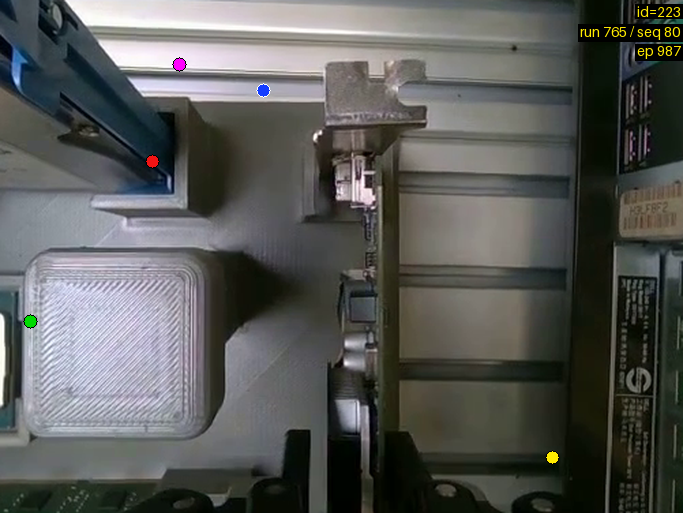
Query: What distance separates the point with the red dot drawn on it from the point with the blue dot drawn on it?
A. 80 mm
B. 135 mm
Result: A. 80 mm
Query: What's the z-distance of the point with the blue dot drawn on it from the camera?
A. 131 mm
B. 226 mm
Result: B. 226 mm
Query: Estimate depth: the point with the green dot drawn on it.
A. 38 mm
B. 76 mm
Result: B. 76 mm
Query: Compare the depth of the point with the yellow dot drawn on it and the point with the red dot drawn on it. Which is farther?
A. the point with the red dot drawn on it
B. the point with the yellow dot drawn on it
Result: B. the point with the yellow dot drawn on it
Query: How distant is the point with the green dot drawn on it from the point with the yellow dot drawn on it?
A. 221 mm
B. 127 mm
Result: A. 221 mm
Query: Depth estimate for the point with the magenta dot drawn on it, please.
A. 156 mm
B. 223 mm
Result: B. 223 mm
